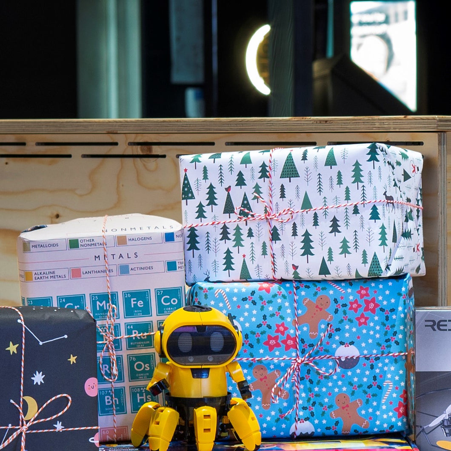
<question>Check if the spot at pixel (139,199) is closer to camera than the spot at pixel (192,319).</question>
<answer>no</answer>
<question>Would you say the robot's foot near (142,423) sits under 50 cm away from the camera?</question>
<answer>no</answer>
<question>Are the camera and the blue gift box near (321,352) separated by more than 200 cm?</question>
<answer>no</answer>
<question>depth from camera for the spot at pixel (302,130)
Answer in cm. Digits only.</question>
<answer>106.6</answer>
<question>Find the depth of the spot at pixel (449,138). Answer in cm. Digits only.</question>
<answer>105.0</answer>
